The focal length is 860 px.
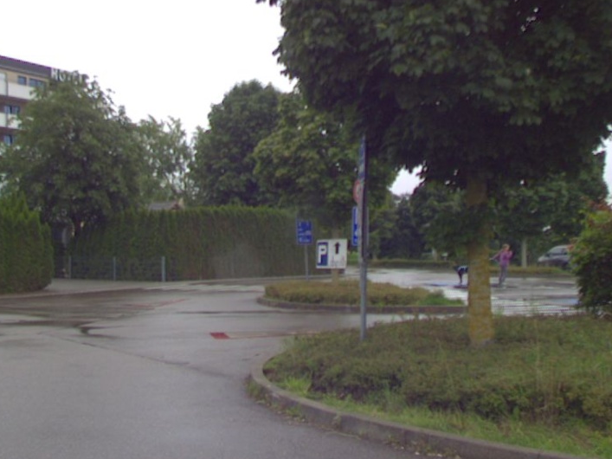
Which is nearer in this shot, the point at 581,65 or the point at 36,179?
the point at 581,65

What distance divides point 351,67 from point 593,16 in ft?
8.34

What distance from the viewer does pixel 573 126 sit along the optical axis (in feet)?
26.1

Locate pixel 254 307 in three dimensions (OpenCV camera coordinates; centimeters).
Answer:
(-135, 191, 2181)

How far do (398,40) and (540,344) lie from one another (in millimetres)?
3120

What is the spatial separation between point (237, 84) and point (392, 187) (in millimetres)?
29399

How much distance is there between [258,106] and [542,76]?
43.7 metres

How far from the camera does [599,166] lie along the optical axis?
28.7 ft

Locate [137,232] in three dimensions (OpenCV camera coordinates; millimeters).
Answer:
(-6922, 132, 34751)

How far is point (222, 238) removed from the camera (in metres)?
37.6

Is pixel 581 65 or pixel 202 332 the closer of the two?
pixel 581 65

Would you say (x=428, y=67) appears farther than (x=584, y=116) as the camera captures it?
No

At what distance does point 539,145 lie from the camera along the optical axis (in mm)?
8122

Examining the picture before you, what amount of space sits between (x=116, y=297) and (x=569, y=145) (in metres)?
28.8

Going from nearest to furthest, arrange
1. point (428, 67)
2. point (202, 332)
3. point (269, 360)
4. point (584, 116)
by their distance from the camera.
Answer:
1. point (428, 67)
2. point (584, 116)
3. point (269, 360)
4. point (202, 332)

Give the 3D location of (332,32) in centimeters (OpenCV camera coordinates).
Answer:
(20, -154, 698)

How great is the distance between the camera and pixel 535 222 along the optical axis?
40962 mm

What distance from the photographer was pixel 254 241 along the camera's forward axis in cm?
3997

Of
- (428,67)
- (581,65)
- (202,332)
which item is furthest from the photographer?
(202,332)

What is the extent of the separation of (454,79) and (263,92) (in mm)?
44939

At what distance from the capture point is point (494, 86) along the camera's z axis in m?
6.98

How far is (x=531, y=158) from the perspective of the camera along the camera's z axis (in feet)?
27.6

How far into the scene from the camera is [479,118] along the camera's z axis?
7.79 m
